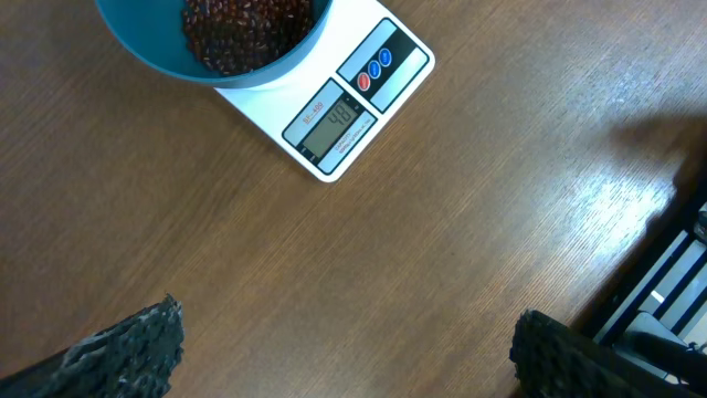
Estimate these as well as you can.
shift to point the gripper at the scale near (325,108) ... Left 2.6cm, then up 0.5cm
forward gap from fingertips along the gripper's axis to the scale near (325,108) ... 24.7cm
